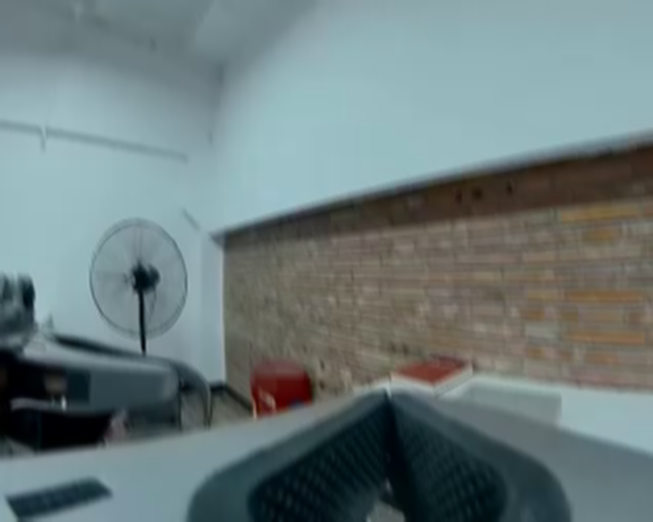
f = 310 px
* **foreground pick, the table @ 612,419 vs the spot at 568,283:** The table @ 612,419
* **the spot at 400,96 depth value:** 1.04m
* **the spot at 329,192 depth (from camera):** 1.35m
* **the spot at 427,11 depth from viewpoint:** 0.93m
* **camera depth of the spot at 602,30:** 0.48m
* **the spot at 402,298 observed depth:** 1.19m
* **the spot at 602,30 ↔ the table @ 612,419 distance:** 0.97m
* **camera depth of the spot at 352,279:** 1.42m
